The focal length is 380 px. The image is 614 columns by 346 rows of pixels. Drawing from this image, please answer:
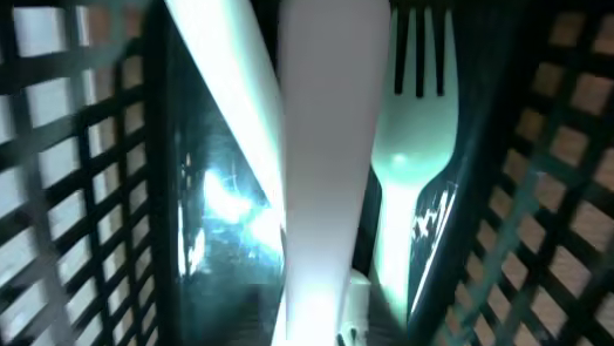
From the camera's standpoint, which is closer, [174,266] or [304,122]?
[304,122]

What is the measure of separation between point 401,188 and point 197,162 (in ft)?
0.231

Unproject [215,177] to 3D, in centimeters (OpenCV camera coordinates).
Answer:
(-3.3, 0.2, 13.6)

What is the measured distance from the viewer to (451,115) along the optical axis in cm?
11.7

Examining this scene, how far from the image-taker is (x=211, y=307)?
0.160 metres

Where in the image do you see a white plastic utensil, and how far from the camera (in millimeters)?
(332, 141), 87 millimeters

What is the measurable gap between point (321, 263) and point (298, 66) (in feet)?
0.158

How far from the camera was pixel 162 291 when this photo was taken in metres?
0.149

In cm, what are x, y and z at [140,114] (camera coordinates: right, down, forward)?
(-5.0, -1.8, 11.5)

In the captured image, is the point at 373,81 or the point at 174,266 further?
the point at 174,266

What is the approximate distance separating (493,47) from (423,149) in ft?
0.123

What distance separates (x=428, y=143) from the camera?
0.389 feet

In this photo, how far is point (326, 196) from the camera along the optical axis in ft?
0.298

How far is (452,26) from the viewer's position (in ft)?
0.370

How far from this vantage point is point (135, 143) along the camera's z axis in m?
0.115

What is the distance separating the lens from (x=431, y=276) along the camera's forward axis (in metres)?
0.146

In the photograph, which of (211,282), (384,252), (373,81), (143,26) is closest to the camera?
(373,81)
